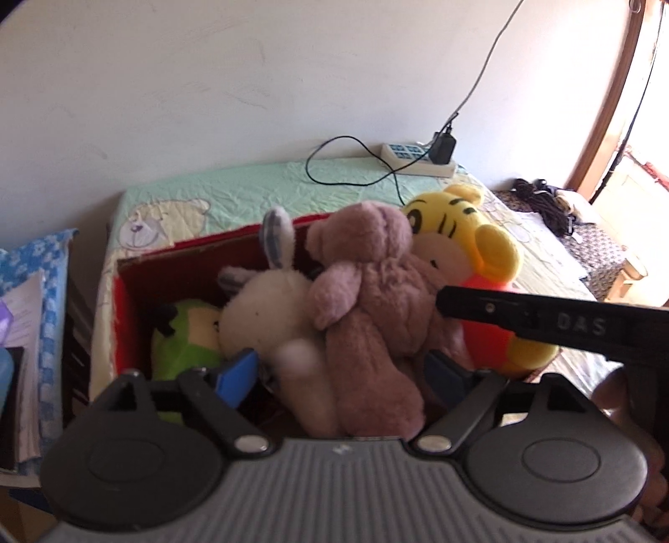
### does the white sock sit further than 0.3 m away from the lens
I can't answer that: there isn't a white sock in the photo.

### Which one is closer to the lens, pixel (530, 204) or pixel (158, 129), in this image? Reply in plain English.
Pixel (158, 129) is nearer the lens.

### Locate the red cardboard box with one point.
(125, 293)

### please estimate depth for pixel (100, 148)
No need to be exact. Reply in plain English.
The camera is 0.38 m from pixel (100, 148).

### Of the pink-brown teddy bear and pixel (273, 410), which is a longer way from the camera? Reply in plain English.
Pixel (273, 410), by depth.

